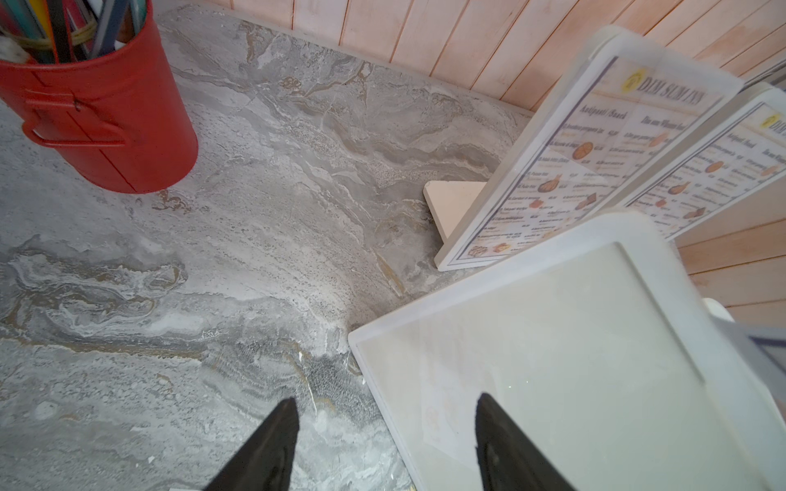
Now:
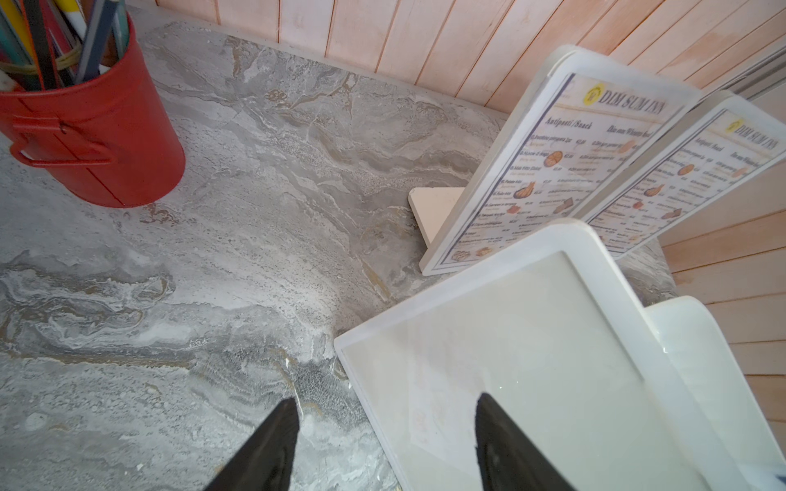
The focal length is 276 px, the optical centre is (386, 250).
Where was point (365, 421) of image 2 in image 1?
[379, 418]
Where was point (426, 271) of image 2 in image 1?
[442, 267]
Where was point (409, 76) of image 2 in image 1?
[425, 67]
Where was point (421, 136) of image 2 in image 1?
[436, 129]
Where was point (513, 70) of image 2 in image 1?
[531, 63]
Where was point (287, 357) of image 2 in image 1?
[301, 351]
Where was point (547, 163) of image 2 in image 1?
[575, 155]
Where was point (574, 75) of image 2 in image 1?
[616, 58]
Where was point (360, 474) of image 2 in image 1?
[374, 472]
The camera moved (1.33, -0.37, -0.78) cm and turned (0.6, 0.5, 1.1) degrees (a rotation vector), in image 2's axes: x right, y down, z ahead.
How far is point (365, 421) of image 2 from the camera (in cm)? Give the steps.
Same point in image 1: (379, 418)
Lens distortion: small, but non-square pixels can throw off triangulation
Depth ≈ 25.0 cm
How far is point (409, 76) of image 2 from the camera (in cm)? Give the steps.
Same point in image 1: (425, 67)
Lens distortion: small, but non-square pixels can throw off triangulation
Depth ≈ 43.0 cm
